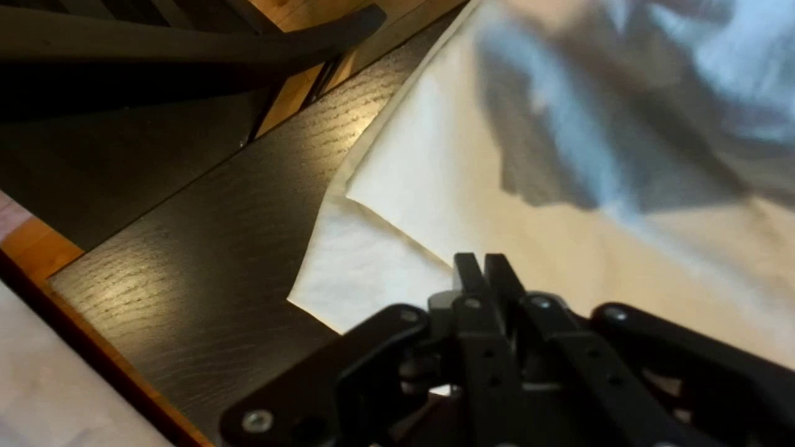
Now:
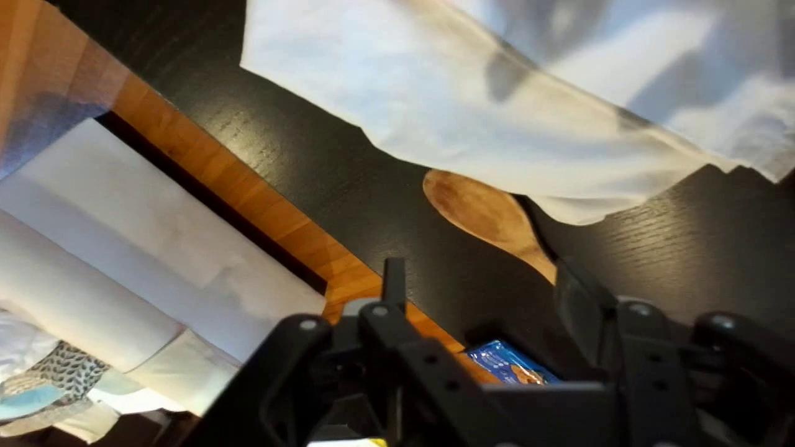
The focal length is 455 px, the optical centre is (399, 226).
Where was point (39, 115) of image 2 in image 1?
out of view
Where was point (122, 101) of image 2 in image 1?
[15, 238]
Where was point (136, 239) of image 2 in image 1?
out of view
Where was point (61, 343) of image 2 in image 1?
out of view
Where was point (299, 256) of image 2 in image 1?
[176, 416]
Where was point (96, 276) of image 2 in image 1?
out of view
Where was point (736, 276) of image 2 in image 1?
out of view
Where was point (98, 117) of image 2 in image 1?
out of view
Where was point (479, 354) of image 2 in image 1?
out of view
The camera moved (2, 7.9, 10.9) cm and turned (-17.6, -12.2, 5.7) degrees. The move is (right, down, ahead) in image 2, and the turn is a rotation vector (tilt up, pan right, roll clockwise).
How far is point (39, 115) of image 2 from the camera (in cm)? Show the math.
Match in image 1: out of view, so can't triangulate
Estimated depth ≈ 167.5 cm
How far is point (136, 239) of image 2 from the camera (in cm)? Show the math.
Match in image 1: out of view, so can't triangulate
Estimated depth ≈ 148.9 cm
